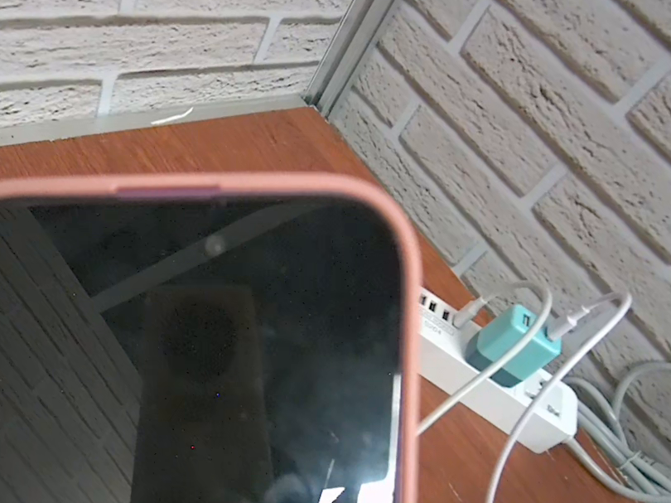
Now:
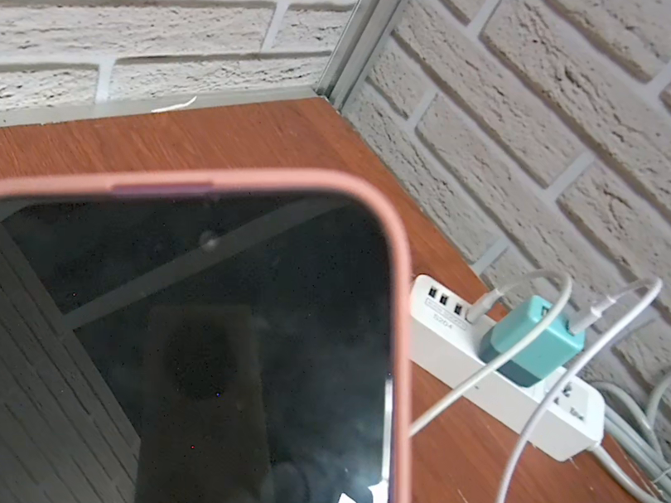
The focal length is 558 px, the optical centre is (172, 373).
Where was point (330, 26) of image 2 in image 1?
[319, 37]
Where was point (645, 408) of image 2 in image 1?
[611, 400]
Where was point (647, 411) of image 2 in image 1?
[613, 403]
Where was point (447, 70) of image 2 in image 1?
[430, 82]
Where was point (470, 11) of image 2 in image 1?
[451, 28]
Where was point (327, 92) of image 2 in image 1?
[315, 100]
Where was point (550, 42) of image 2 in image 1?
[526, 61]
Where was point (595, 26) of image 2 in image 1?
[568, 48]
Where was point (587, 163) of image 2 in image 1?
[560, 175]
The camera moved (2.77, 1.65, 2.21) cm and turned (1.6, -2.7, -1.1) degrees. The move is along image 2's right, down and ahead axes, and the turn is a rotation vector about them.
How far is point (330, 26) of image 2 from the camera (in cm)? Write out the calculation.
Match in image 1: (319, 37)
Lens distortion: small, but non-square pixels can throw off triangulation
Depth: about 52.6 cm
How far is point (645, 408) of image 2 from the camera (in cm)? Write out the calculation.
Match in image 1: (611, 400)
Lens distortion: small
Without the rotation = (611, 400) rotated by (-1.6, 2.7, 1.1) degrees = (655, 426)
Shift in y = 426 - 408 = 18 px
Pixels from centre = 426 - 373 = 53 px
Depth = (focal length * move down - pixels from centre * move ahead) / shift = (558 * 1.65 - 53 * 2.21) / 18 = (920.7 - 117.13) / 18 = 803.57 / 18 = 44.6 cm
